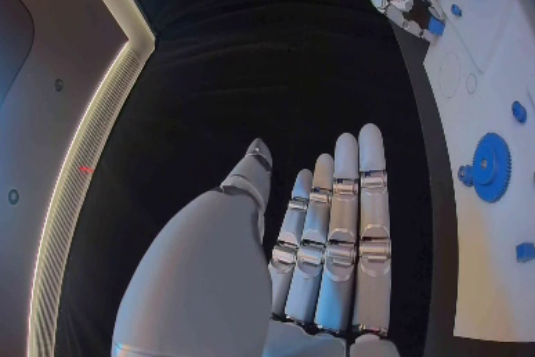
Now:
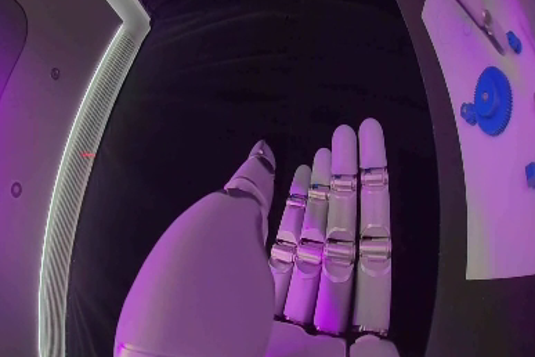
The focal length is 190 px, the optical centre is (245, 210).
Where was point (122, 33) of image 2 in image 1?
[126, 51]
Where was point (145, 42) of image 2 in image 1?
[149, 62]
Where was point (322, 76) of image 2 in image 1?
[322, 112]
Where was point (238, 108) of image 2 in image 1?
[238, 140]
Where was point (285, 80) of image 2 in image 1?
[285, 115]
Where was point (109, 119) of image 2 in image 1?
[110, 136]
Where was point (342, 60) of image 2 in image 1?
[342, 96]
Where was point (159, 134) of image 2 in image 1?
[159, 159]
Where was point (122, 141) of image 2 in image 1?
[121, 161]
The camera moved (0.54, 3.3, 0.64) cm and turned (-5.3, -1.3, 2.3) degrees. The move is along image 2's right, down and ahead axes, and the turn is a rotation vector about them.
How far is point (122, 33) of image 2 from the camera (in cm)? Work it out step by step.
In image 1: (126, 51)
Lens distortion: too large to triangulate
Depth by eye: about 104.7 cm
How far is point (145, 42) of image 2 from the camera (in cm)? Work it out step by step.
In image 1: (149, 62)
Lens distortion: too large to triangulate
Depth by eye: about 119.1 cm
